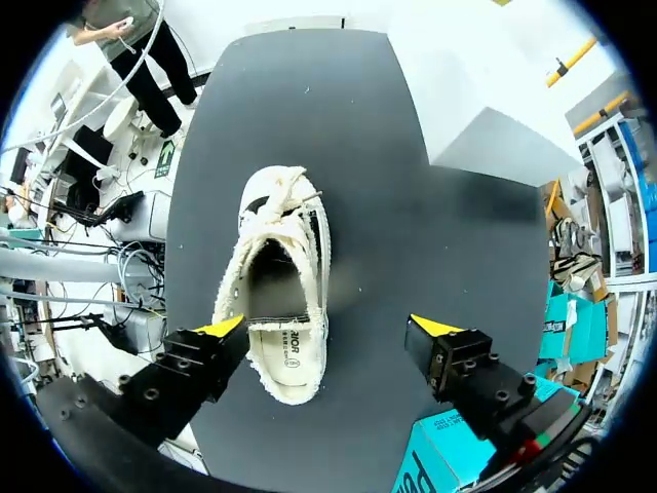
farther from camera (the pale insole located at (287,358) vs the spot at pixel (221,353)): pale insole located at (287,358)
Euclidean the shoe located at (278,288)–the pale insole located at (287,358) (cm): 8.5
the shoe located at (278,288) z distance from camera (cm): 24.7
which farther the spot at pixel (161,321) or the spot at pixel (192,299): spot at pixel (161,321)
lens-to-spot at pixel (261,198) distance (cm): 20.2
